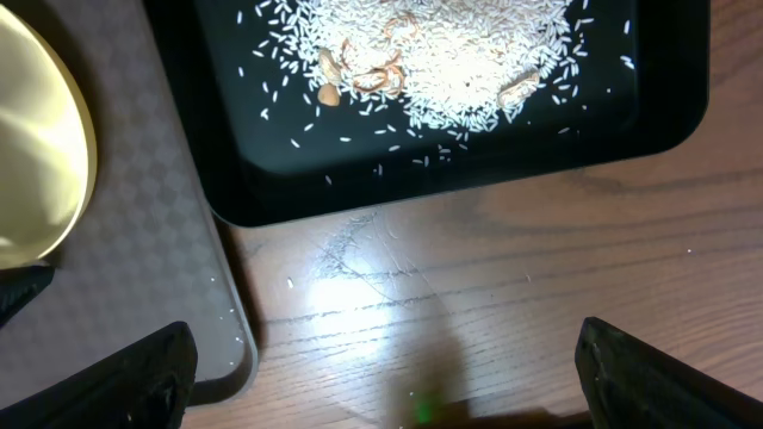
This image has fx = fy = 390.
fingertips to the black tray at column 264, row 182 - 7.4 inches
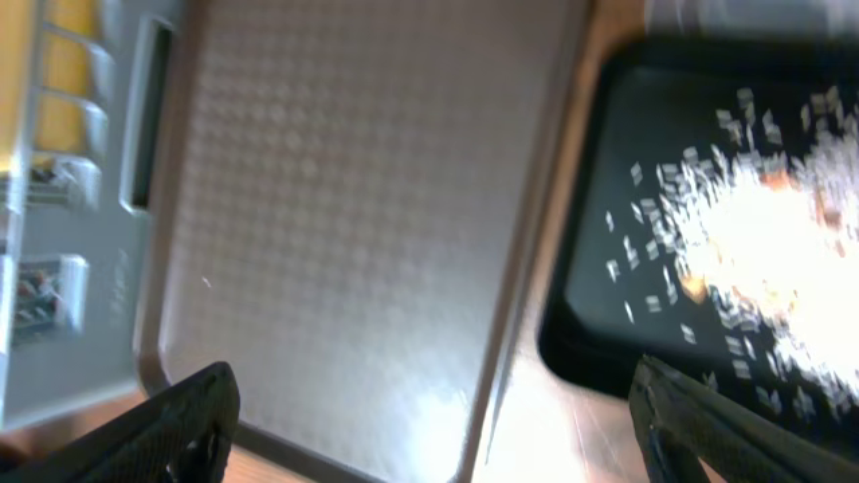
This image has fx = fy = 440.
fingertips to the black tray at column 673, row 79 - 9.3 inches
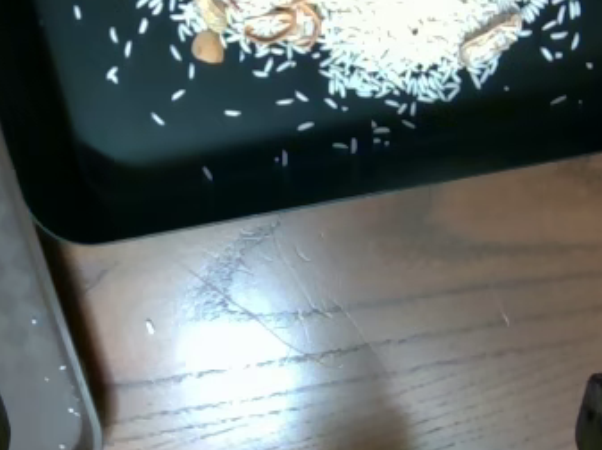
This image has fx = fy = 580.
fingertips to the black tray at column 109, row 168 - 7.4 inches
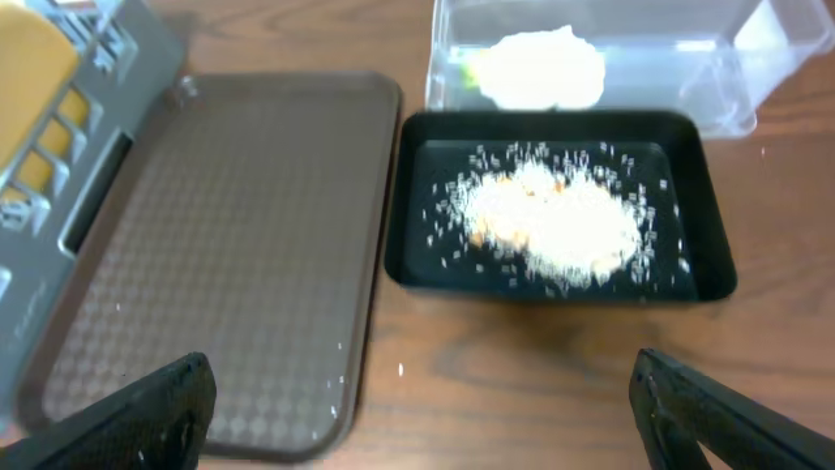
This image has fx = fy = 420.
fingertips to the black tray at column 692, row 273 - 13.9 inches
